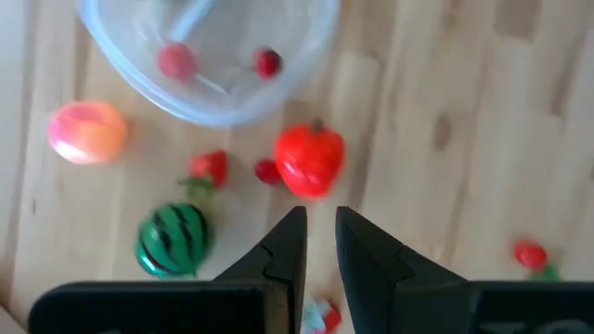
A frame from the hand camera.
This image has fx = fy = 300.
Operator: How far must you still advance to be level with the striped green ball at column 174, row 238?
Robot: 9.5 centimetres
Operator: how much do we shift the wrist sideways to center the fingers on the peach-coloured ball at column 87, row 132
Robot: left 17.3 centimetres
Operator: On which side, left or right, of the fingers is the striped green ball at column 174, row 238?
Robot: left
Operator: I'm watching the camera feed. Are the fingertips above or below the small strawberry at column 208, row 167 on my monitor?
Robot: below
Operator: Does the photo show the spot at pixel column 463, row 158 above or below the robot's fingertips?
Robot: above
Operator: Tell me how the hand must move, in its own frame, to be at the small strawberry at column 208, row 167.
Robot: left 8.5 centimetres, then down 2.7 centimetres, then forward 13.6 centimetres
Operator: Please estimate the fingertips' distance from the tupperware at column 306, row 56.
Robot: 20.1 centimetres
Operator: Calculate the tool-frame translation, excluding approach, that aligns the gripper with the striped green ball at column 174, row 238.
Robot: left 10.4 centimetres, then down 6.9 centimetres
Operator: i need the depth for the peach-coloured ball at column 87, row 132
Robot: 22.9 centimetres
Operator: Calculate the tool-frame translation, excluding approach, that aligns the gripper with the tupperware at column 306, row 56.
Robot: left 0.4 centimetres, then up 5.9 centimetres
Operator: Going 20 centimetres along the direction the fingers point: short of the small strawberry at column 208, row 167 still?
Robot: no
